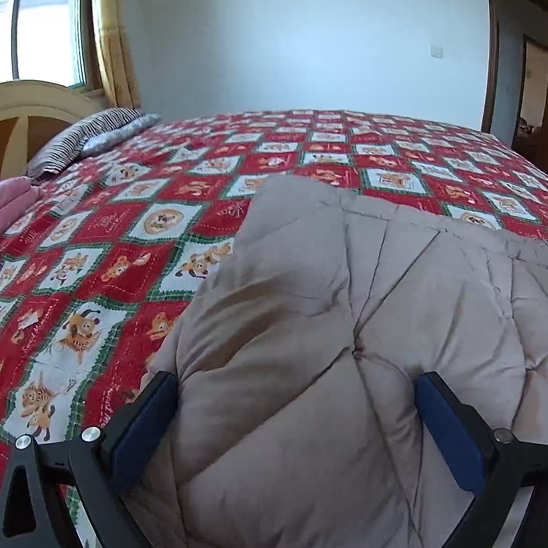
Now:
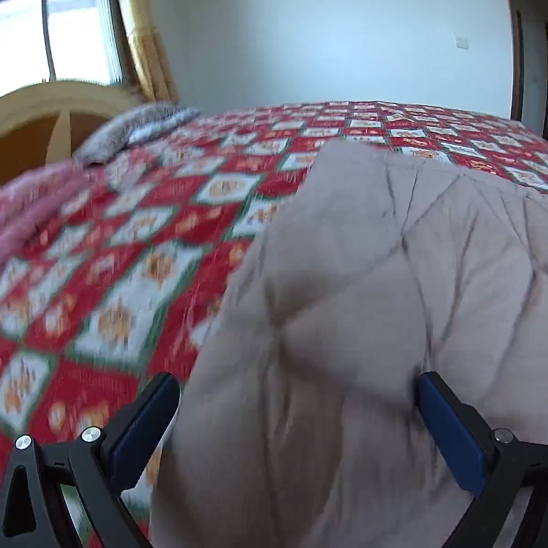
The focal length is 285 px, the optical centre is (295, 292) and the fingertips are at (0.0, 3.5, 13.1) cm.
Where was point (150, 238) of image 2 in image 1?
[75, 289]
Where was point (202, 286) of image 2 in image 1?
[121, 366]
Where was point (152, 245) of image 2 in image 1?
[75, 299]
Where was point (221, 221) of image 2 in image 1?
[150, 269]
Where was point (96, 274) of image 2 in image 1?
[22, 332]
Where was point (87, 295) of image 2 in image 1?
[13, 359]
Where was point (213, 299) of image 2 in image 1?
[130, 387]
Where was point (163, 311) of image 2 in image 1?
[80, 398]
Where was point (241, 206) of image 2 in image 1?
[174, 249]
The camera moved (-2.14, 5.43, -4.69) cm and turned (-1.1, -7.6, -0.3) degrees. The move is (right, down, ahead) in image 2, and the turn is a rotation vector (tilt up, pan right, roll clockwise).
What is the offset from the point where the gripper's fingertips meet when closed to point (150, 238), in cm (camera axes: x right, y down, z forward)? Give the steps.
In image 1: (75, 289)
Lens distortion: too large to triangulate
Estimated depth: about 30.3 cm
Right of the camera: about -17.3 cm
Down from the camera: about -6.4 cm
From the fingertips = (right, down, depth) - fingertips = (-17.3, -6.4, 30.3) - (0.0, 3.5, 13.1) = (-17.3, -9.9, 17.2) cm
If I closed now, would that point be between the fingertips? no
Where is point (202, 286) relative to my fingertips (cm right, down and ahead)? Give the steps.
In image 1: (121, 366)
Lens distortion: too large to triangulate
Estimated depth: about 22.9 cm
Right of the camera: about -7.8 cm
Down from the camera: about -0.5 cm
From the fingertips = (right, down, depth) - fingertips = (-7.8, -0.5, 22.9) - (0.0, 3.5, 13.1) = (-7.8, -4.0, 9.8) cm
If I closed now, would that point be between the fingertips? no
